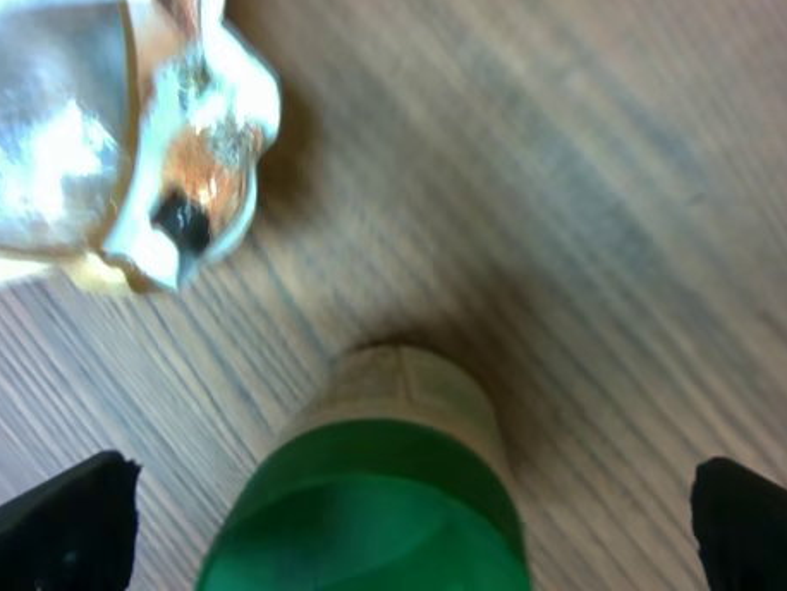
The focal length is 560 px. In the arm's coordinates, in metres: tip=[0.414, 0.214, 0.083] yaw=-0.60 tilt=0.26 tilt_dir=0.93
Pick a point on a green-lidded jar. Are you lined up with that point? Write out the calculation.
Green-lidded jar: pixel (373, 511)
Going straight down, the gripper lands at: (427, 454)
Gap right in the picture ≈ -0.010 m
Gap up in the picture ≈ -0.007 m
Picture right, in the arm's axes = (cos(yaw), sin(yaw)) = (cos(-0.60), sin(-0.60)) = (0.825, -0.565)
Picture up, in the arm's axes = (-sin(yaw), cos(yaw)) = (0.565, 0.825)
Move = gap right × picture right + gap up × picture up = -0.010 × (0.825, -0.565) + (-0.007) × (0.565, 0.825) = (-0.012, 0.000) m
New position = tip + move = (0.414, 0.214) + (-0.012, 0.000) = (0.402, 0.214) m
Length of the move = √((-0.012)² + 0.000²) = 0.012 m
Lined up (within 0.02 m)? 0.012 < 0.02, so yes
